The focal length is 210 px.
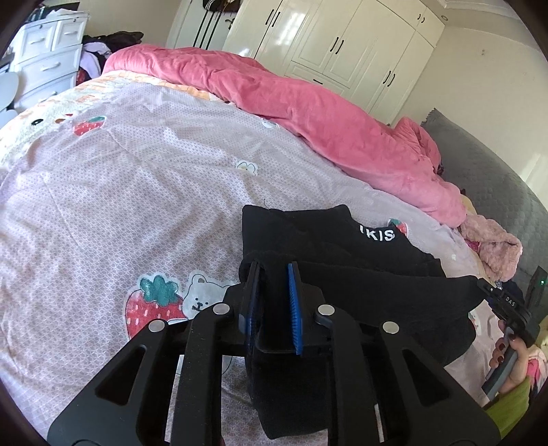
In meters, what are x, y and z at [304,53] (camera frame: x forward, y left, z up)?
(1.861, -0.349, 1.898)

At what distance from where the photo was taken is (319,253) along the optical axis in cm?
21.1

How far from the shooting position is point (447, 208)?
1.709 ft

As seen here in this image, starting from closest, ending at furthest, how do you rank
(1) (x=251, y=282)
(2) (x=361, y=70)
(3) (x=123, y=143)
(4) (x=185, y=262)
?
1. (1) (x=251, y=282)
2. (4) (x=185, y=262)
3. (3) (x=123, y=143)
4. (2) (x=361, y=70)

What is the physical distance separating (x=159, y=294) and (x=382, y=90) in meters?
2.999

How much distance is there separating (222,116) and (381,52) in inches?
105.73

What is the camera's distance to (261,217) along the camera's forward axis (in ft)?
0.692

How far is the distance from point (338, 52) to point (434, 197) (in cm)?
234.4

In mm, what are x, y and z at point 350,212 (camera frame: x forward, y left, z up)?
(337, -128, 11)

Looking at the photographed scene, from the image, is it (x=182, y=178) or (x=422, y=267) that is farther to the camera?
(x=422, y=267)

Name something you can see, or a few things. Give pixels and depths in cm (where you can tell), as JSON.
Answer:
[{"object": "pale purple bed sheet", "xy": [120, 192], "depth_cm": 17.4}, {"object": "small black garment", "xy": [343, 247]}, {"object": "pink duvet", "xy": [325, 120], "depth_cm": 45.9}]

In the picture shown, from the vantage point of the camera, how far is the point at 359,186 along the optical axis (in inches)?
16.39

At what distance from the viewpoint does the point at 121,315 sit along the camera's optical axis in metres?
0.111

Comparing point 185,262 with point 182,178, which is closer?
point 185,262

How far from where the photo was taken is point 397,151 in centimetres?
45.6

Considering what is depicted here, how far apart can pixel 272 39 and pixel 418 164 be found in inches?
90.38

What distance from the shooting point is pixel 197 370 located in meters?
0.046

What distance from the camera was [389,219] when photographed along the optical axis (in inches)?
15.01
